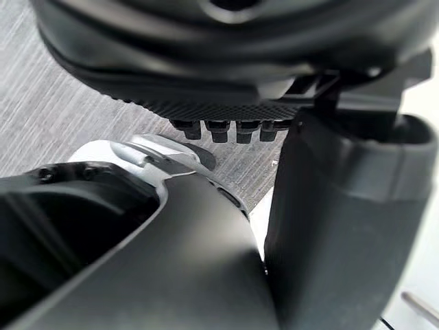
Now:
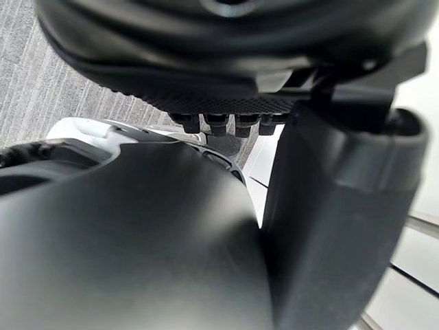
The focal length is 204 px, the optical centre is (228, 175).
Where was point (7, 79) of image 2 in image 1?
hidden
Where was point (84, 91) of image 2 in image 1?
hidden
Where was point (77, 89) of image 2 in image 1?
hidden
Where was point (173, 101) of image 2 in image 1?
on the gripper
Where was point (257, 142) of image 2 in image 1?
hidden
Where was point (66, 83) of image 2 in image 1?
hidden
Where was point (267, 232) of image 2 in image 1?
on the gripper
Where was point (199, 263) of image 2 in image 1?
out of view
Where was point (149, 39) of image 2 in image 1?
on the gripper
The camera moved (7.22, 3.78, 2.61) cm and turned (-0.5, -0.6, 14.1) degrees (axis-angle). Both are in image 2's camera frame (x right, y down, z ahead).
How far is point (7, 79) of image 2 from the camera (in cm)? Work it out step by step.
In image 1: hidden, so can't triangulate
Depth ~ 53.9 cm
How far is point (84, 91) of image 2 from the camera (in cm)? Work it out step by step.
In image 1: hidden, so can't triangulate
Depth ~ 56.8 cm
